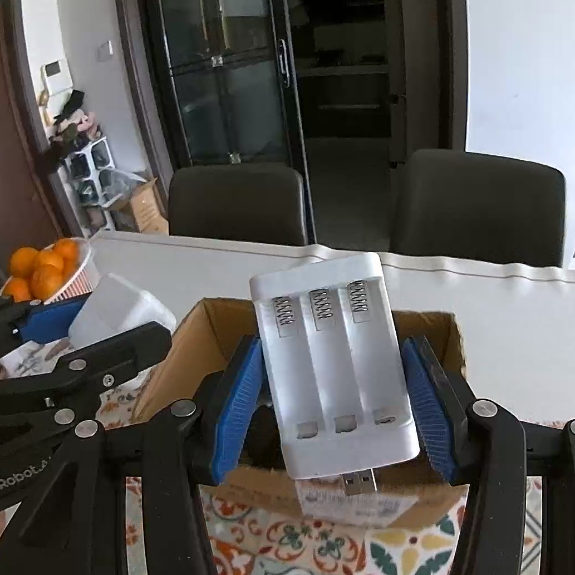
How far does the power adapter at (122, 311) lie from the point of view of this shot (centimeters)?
Measured from the camera, the power adapter at (122, 311) is 12.7 cm away.
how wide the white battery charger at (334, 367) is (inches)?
Measured across, the white battery charger at (334, 367) comes to 1.8 in.
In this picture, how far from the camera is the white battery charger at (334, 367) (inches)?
The white battery charger at (334, 367) lies at roughly 4.4 in from the camera.
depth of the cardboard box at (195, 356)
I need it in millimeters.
The z-distance from the camera to the cardboard box at (195, 356) is 297 mm.
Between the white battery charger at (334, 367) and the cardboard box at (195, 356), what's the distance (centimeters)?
In the real scene, the white battery charger at (334, 367) and the cardboard box at (195, 356) are separated by 23.4 cm, point to point.
